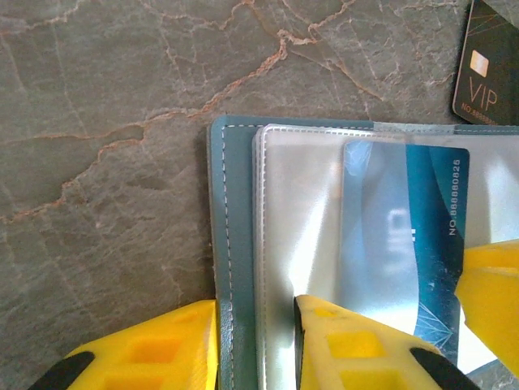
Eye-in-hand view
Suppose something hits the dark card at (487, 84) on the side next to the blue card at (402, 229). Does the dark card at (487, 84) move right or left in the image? right
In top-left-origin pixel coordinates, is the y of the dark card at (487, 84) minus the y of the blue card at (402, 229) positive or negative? negative
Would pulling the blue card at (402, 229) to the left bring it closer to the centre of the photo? yes
